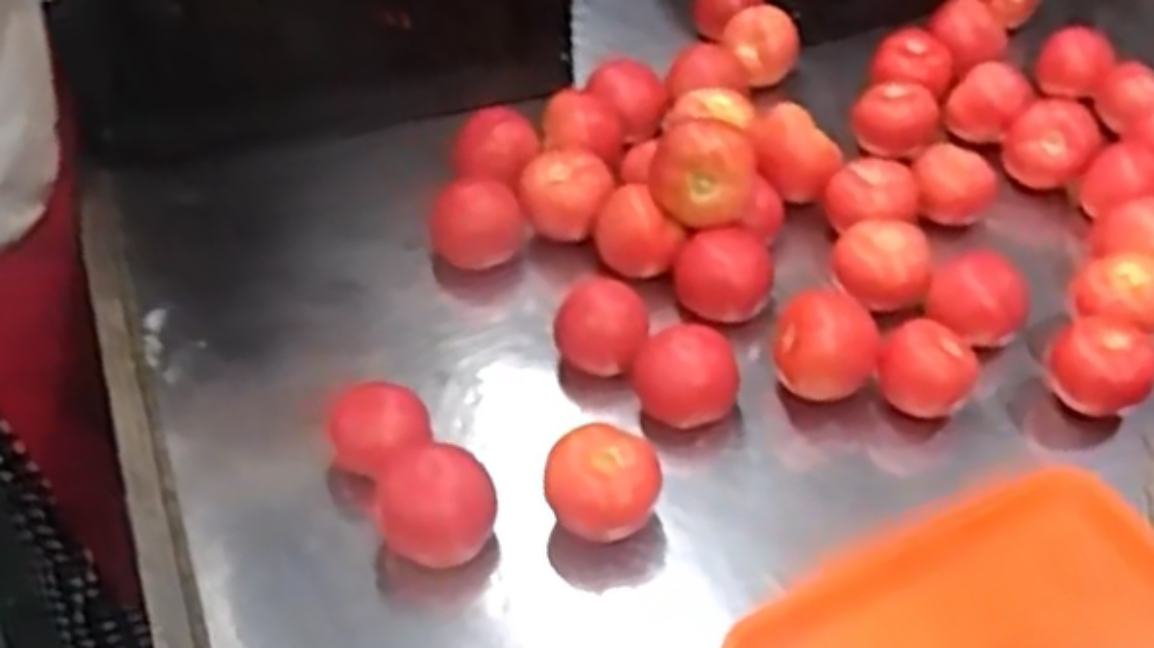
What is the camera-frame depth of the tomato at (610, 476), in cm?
73.8
